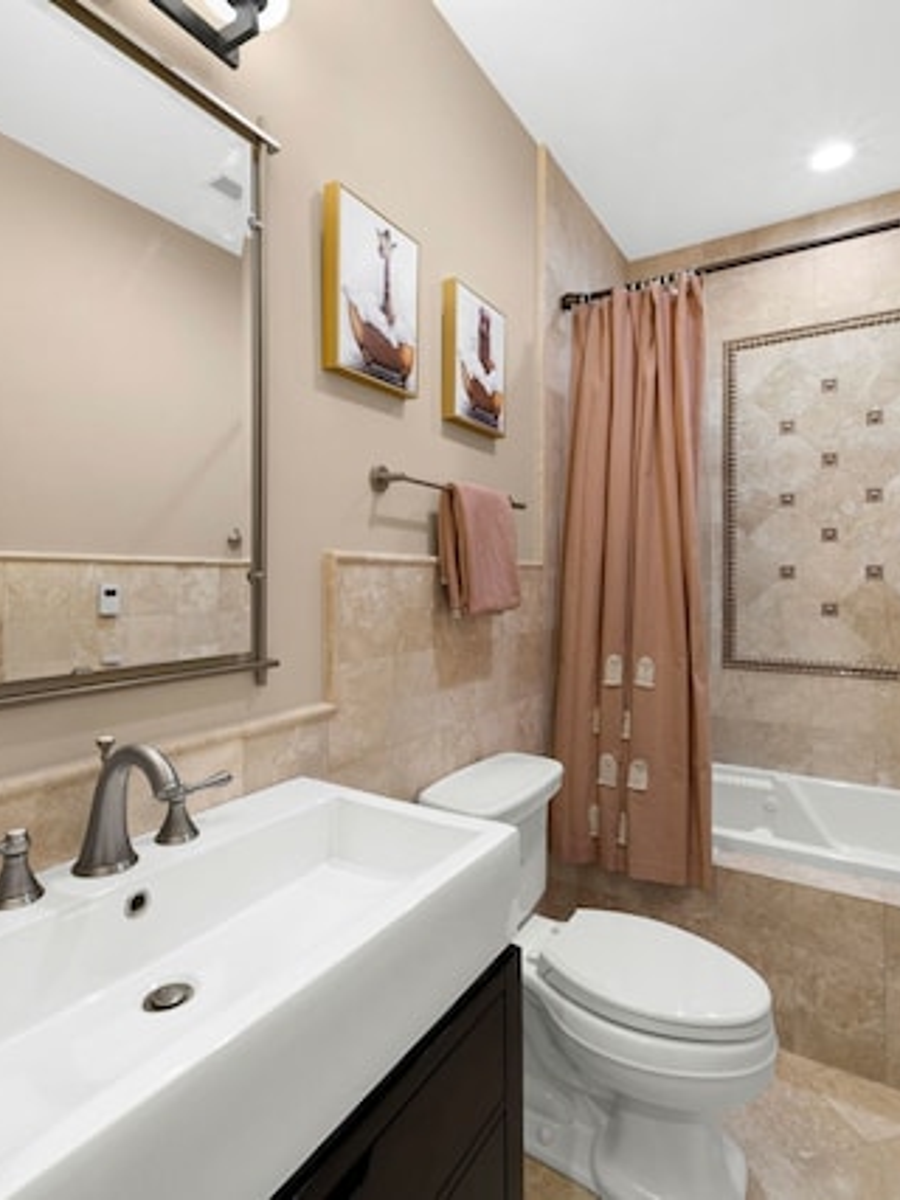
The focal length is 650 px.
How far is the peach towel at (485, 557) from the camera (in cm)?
154.9
